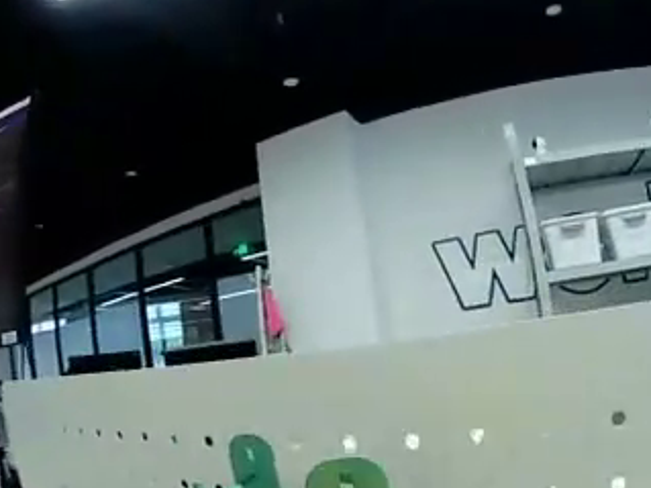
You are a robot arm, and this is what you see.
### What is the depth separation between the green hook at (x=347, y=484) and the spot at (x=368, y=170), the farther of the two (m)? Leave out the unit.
2.82

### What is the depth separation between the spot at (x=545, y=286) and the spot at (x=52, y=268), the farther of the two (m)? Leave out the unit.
2.97

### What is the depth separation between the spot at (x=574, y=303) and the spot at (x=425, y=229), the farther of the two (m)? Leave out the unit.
0.51

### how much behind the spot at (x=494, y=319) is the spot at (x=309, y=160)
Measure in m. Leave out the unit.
0.50

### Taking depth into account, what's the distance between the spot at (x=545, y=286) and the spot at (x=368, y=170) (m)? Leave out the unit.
1.51

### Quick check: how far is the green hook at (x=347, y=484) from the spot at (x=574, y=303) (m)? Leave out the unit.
2.52

